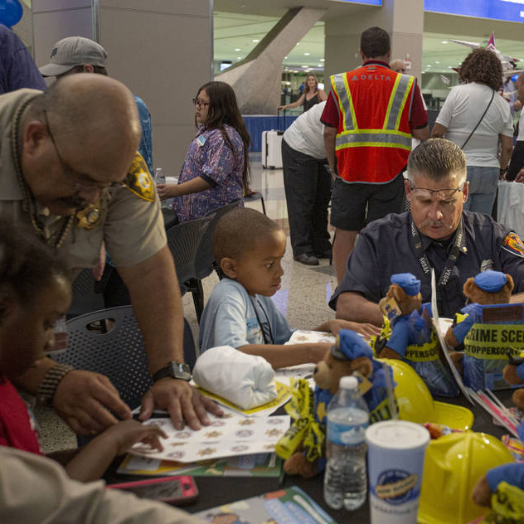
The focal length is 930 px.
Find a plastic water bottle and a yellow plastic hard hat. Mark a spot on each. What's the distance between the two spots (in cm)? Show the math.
Plastic water bottle: at (346, 448), depth: about 140.0 cm
Yellow plastic hard hat: at (457, 476), depth: about 134.1 cm
Difference in the image plane: about 16.5 cm
Depth difference = 140.0 - 134.1 = 5.9 cm
Distance = sqrt(difference in the image plane^2 + depth difference^2) = sqrt(16.5^2 + 5.9^2) = 17.5 cm
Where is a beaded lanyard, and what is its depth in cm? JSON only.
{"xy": [26, 191], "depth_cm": 174.8}
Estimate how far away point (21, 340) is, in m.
1.52
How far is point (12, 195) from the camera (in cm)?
173.2
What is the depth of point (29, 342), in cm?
152.7
